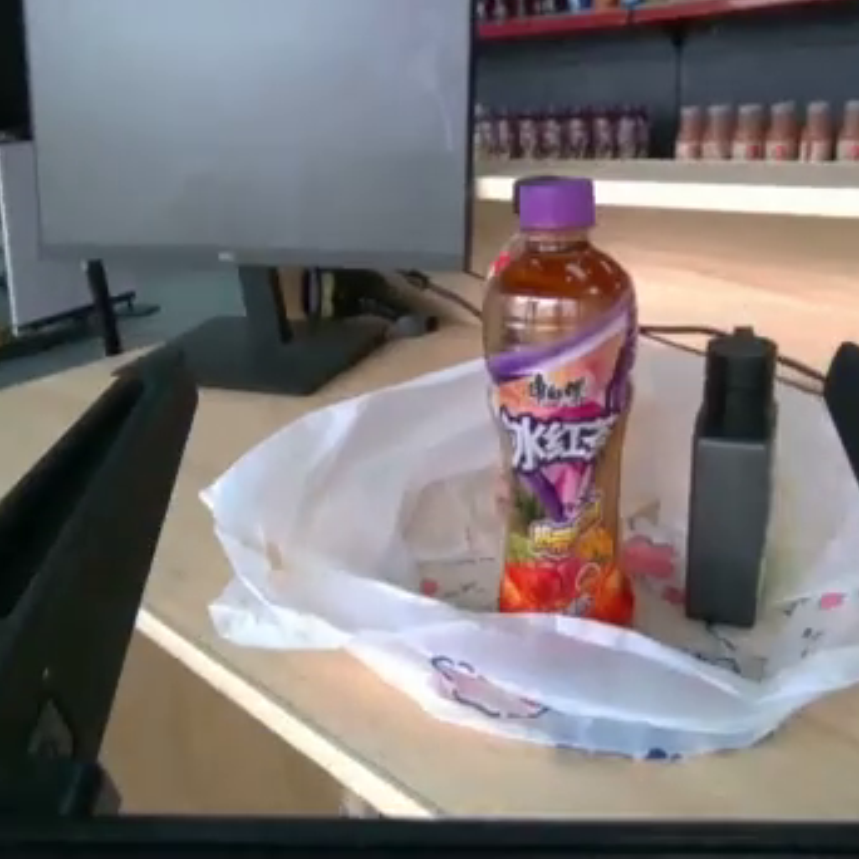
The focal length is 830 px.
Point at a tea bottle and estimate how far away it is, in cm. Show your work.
Pixel: (563, 420)
Edge pixels: (560, 179), (560, 611)
Span in pixels = 611 − 179 = 432 px
Real span ≈ 19.0 cm
Depth = focal length × real span / span in pixels = 830 × 19.0 / 432 = 36.5 cm
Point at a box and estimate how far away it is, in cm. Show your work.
Pixel: (737, 480)
Edge pixels: (723, 623), (740, 327)
Span in pixels = √((740 − 723)² + (623 − 327)²) = 296 px
Real span ≈ 14.8 cm
Depth = focal length × real span / span in pixels = 830 × 14.8 / 296 = 41.5 cm
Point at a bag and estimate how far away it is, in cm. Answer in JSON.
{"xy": [385, 546], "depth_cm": 48.5}
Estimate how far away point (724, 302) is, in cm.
70.9
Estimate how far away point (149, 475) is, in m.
0.104
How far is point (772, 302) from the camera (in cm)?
68.5
